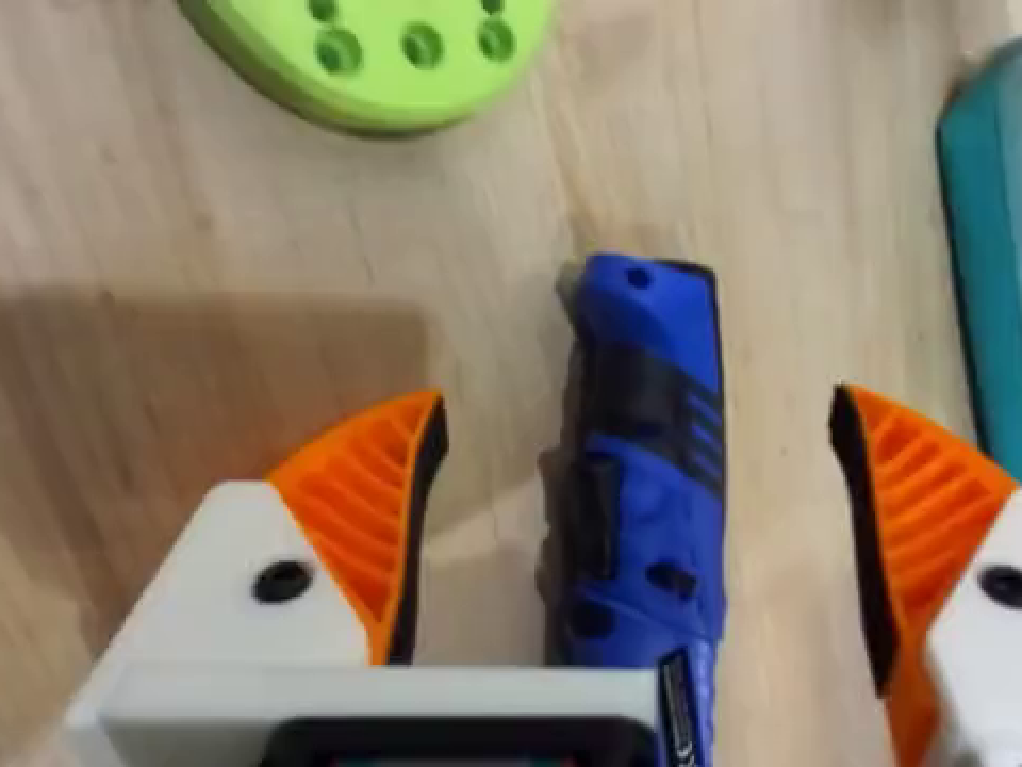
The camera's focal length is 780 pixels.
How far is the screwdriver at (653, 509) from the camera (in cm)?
22.4
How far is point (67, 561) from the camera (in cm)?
16.2
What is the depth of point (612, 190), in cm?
23.5
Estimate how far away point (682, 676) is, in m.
0.21
